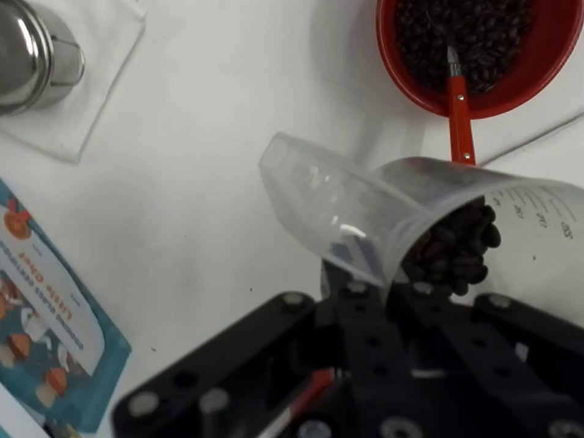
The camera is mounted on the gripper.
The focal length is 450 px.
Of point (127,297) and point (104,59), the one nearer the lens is point (104,59).
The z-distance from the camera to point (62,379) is 374 millimeters.
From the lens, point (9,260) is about 386 millimeters away.
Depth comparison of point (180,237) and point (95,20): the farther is point (180,237).
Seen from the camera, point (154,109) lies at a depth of 413 millimeters.
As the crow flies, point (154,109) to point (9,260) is 186 millimeters.
